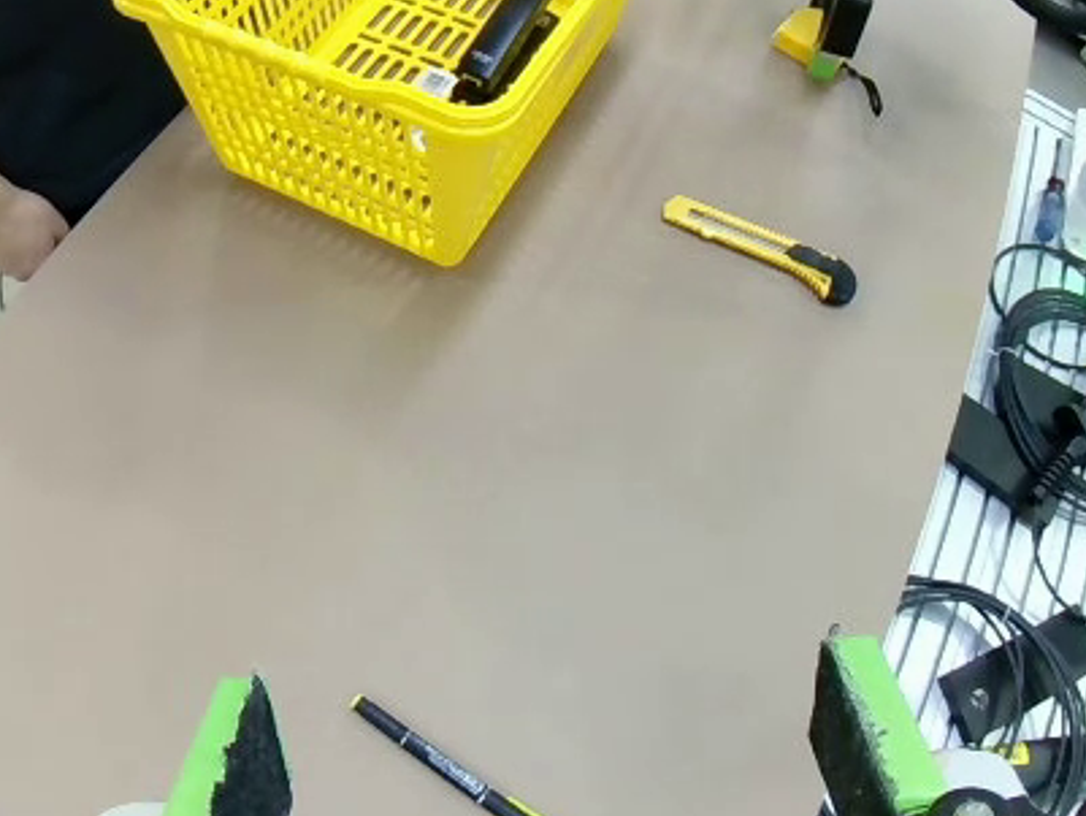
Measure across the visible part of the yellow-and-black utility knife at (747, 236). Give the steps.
Actual span ≈ 14.4 cm
Edge pixels: (671, 198), (854, 291)
Apparent span = √((854 − 671)² + (291 − 198)²) = 205 px
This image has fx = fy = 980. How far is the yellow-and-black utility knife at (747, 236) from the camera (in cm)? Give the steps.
Depth = focal length × actual span / apparent span = 980 × 14.4 / 205 = 68.8 cm
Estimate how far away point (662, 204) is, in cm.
67.9
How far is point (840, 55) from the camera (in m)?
0.697
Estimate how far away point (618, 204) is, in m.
0.675
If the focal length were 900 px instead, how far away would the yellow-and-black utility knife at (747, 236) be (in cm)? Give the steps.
Depth = focal length × actual span / apparent span = 900 × 14.4 / 205 = 63.2 cm
